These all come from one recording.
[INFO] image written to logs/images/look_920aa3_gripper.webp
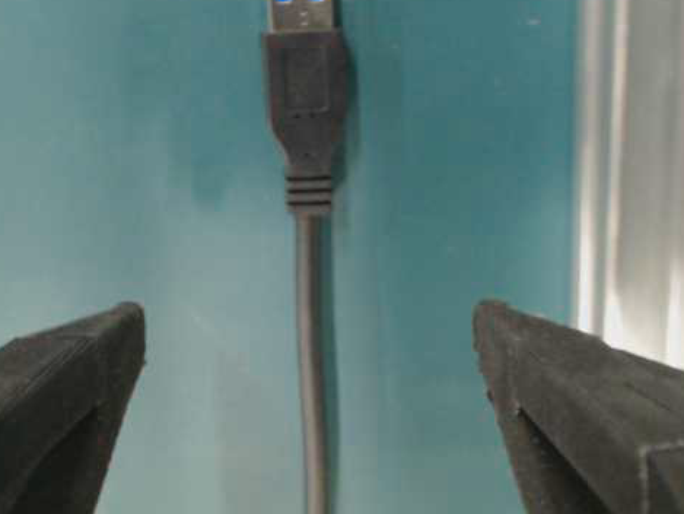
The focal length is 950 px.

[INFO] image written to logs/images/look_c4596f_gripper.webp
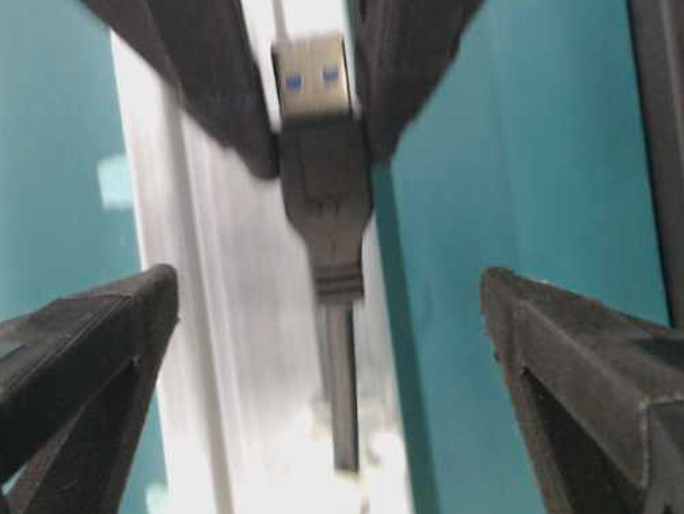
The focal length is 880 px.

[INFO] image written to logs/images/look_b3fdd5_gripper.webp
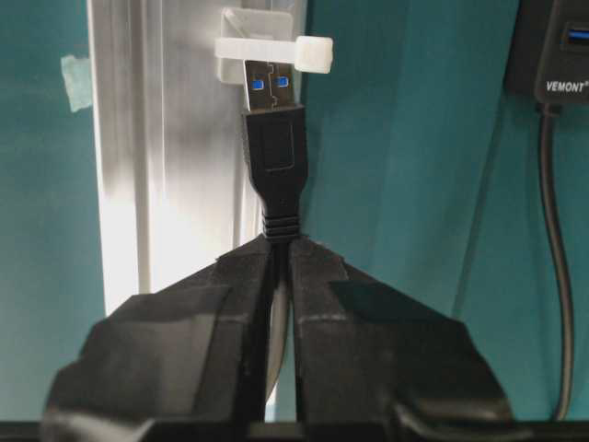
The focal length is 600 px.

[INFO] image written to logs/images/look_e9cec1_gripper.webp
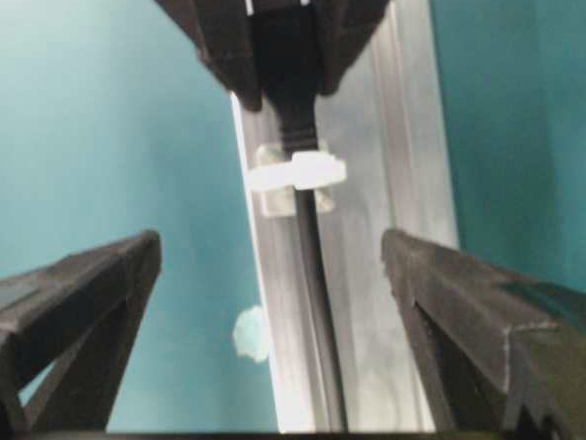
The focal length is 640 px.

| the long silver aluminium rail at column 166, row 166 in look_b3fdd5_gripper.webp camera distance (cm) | 18.6 |
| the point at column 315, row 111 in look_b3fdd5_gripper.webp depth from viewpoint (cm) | 20.7 |
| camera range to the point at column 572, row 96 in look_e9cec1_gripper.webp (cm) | 21.5 |
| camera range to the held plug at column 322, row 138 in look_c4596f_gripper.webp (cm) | 13.5 |
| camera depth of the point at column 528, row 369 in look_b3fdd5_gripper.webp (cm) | 28.7 |
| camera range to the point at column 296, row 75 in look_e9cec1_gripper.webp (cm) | 15.8 |
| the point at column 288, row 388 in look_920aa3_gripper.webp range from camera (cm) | 20.8 |
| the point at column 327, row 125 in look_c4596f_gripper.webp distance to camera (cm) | 13.4 |
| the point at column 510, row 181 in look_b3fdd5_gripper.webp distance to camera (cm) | 24.0 |
